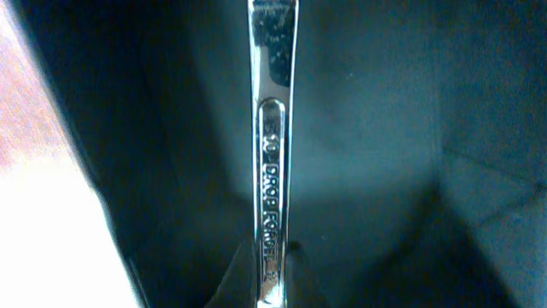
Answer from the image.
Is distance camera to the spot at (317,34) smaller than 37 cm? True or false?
true
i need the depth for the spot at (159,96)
17.1 cm
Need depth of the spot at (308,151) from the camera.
18.2 cm
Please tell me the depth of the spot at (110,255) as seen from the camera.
21.1 cm
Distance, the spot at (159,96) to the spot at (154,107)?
0.8 cm
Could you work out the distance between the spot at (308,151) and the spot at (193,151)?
7.5 cm
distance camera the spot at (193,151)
18.2 cm
